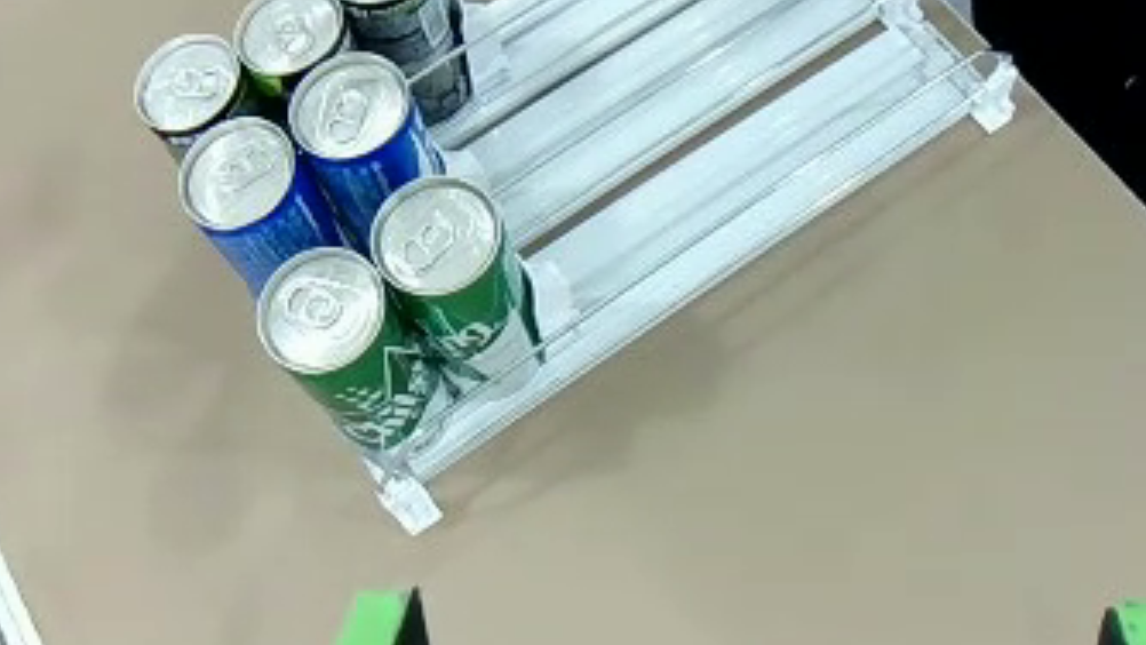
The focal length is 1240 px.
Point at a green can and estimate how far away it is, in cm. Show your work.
Position in the image: (324, 320)
Opposite edges: (302, 384), (399, 319)
Size in the image = √((399 - 302)² + (384 - 319)²) = 117 px
Physical size ≈ 4.5 cm
Depth = focal length × physical size / size in the image = 1240 × 4.5 / 117 = 47.7 cm
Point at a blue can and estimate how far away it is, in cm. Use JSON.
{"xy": [248, 193], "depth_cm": 47.3}
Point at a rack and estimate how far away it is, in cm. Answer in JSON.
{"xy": [698, 49], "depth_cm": 66.0}
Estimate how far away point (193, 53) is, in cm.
52.0
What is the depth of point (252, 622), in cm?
54.2
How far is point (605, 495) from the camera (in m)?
0.57
